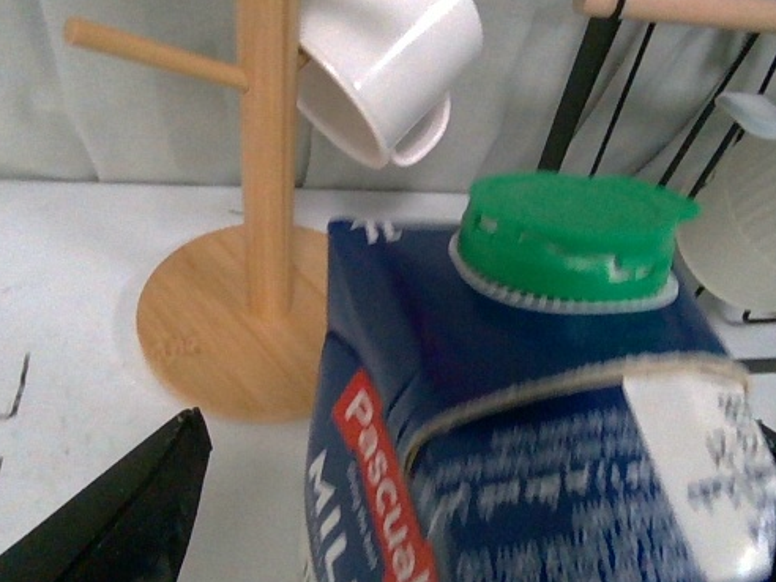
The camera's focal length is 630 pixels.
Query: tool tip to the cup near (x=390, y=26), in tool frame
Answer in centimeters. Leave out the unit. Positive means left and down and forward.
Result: (1.1, -3.6, 16.8)
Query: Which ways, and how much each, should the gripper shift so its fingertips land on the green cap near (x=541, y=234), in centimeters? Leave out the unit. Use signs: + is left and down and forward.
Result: (-0.9, -3.5, -0.6)
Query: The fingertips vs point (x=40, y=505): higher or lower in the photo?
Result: higher
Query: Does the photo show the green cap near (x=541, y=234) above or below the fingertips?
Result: above
